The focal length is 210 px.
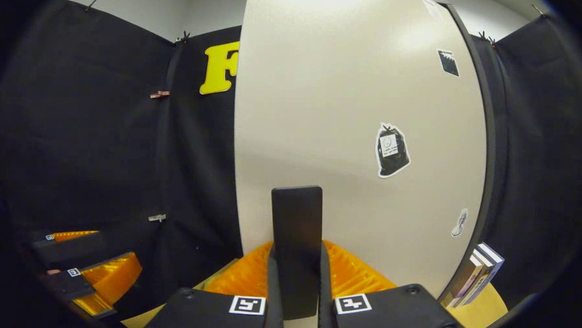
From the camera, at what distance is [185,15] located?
902 mm

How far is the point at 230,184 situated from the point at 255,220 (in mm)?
760

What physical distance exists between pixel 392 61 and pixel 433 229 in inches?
6.93

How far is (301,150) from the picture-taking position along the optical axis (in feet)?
0.490

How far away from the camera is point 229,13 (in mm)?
853

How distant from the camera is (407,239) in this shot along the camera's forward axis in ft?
0.492

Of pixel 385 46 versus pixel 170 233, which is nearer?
pixel 385 46

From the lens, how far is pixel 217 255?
89.5cm

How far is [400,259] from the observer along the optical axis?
15.0 centimetres

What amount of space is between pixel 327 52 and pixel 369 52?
3.7cm

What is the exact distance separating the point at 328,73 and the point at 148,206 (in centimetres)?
99.5

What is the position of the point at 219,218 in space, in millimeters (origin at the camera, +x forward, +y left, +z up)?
(875, 321, -283)

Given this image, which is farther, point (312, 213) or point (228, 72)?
point (228, 72)

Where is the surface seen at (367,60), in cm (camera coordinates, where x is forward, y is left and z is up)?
(14.6, -6.5, 9.8)

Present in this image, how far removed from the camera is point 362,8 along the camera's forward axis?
142 millimetres

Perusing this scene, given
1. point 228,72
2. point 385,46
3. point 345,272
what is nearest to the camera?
point 345,272

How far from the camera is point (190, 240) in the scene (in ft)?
2.842

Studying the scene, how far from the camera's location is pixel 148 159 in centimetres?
78.2

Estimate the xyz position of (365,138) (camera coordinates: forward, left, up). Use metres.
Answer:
(0.149, -0.057, 0.022)

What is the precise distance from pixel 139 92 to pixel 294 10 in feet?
3.222

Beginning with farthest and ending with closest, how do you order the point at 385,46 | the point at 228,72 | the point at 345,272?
1. the point at 228,72
2. the point at 385,46
3. the point at 345,272

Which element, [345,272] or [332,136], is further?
[332,136]

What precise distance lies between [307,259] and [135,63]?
1194 mm
